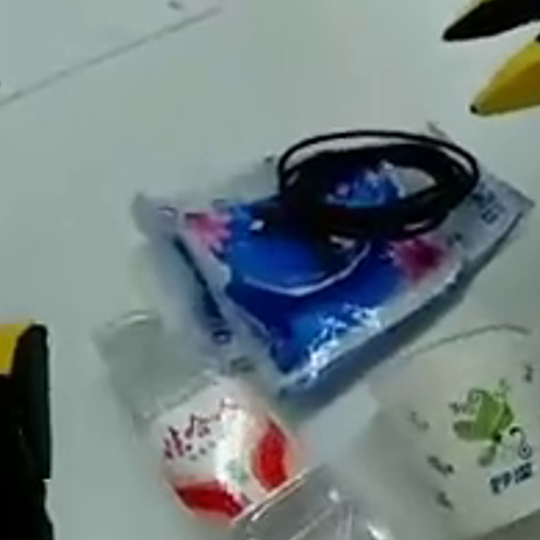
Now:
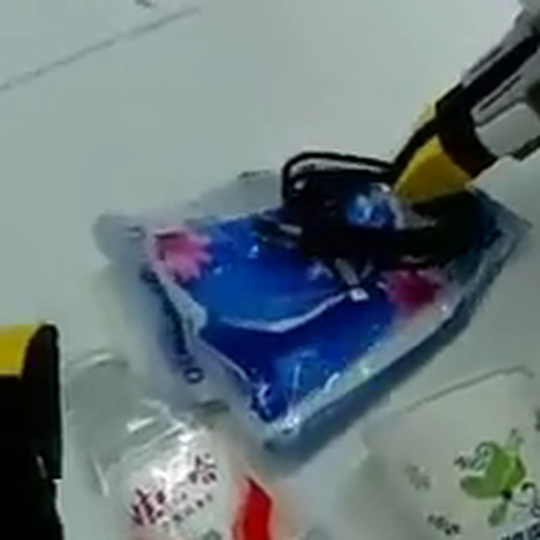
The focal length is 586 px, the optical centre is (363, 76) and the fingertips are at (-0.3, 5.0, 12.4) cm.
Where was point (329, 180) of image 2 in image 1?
[339, 163]
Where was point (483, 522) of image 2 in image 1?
[474, 462]
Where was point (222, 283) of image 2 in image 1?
[246, 255]
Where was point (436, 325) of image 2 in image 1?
[439, 288]
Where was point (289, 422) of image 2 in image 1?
[303, 373]
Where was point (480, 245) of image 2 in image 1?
[483, 219]
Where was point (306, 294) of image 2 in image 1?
[320, 264]
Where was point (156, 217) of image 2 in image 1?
[186, 198]
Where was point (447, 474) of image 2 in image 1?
[442, 418]
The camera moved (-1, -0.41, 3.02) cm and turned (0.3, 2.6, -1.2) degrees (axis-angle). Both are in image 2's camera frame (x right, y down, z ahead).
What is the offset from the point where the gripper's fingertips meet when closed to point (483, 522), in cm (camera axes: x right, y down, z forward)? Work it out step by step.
Match in image 1: (474, 462)
Lens distortion: too large to triangulate
Depth ~ 14.9 cm
Right of the camera ~ 4.0 cm
Down from the camera ~ 14.7 cm
Offset = (right, down, depth) - fingertips = (4.0, 14.7, 14.9) - (-0.3, 5.0, 12.4) = (4.3, 9.7, 2.5) cm
Is that point where the fingertips would close? no
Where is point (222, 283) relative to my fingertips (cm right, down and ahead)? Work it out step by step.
Match in image 1: (246, 255)
Lens distortion: too large to triangulate
Depth ~ 24.0 cm
Right of the camera ~ -6.1 cm
Down from the camera ~ 9.1 cm
Offset = (right, down, depth) - fingertips = (-6.1, 9.1, 24.0) - (-0.3, 5.0, 12.4) = (-5.8, 4.1, 11.6) cm
Is that point where the fingertips would close? no
